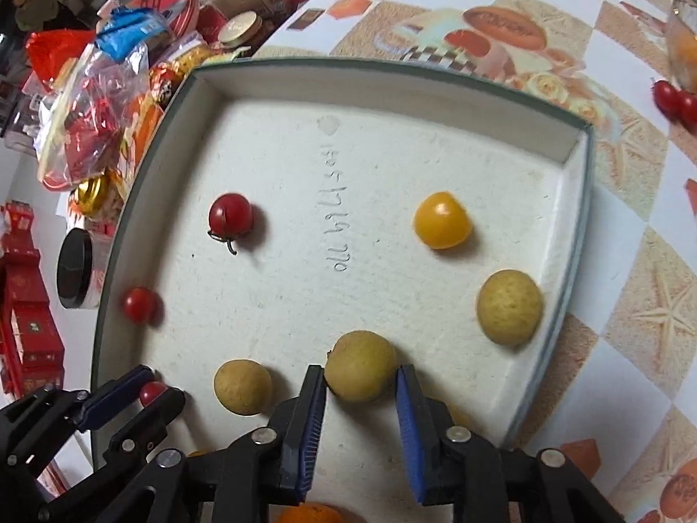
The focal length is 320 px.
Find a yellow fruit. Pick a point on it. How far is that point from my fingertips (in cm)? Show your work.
Where the fingertips would meet: at (361, 382), depth ≈ 12.9 cm
Yellow fruit: at (443, 225), depth ≈ 11.3 cm
Ahead = object depth - fingertip depth = 11.3 - 12.9 = -1.6 cm
Right of the fingertips ≈ 3.0 cm
Down from the fingertips ≈ -6.2 cm
Straight-line distance = sqrt(ahead^2 + right^2 + down^2) = sqrt((-1.6)^2 + 3.0^2 + (-6.2)^2) = 7.1 cm
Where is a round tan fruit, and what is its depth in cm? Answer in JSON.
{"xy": [509, 302], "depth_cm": 10.0}
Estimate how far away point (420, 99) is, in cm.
12.1
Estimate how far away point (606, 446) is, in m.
0.106
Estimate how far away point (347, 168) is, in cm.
14.0
